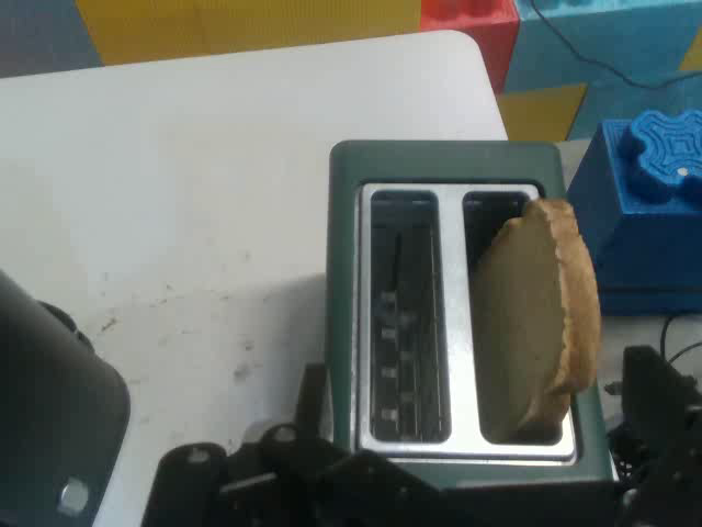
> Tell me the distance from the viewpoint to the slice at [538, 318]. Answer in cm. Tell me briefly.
Somewhere near 28.8 cm.
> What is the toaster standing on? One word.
table
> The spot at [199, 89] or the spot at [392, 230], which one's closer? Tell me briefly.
The spot at [392, 230] is closest.
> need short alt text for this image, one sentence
A slice of bread sticks out of the right slot of a green two-slot toaster.
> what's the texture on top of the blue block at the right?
curved raised ridges
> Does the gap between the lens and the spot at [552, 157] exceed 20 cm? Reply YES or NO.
YES
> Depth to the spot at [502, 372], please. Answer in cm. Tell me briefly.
Estimated at 32.0 cm.
